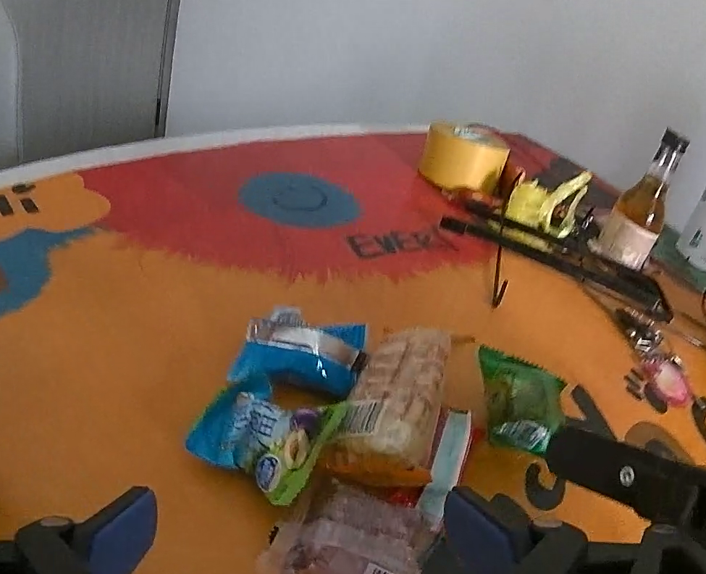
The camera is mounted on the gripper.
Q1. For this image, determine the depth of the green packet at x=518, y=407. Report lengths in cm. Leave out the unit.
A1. 24.4

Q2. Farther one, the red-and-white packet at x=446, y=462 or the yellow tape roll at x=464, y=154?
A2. yellow tape roll

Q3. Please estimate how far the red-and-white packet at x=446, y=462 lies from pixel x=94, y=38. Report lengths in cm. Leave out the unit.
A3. 187.9

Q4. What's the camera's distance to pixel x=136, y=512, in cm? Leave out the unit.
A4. 11.1

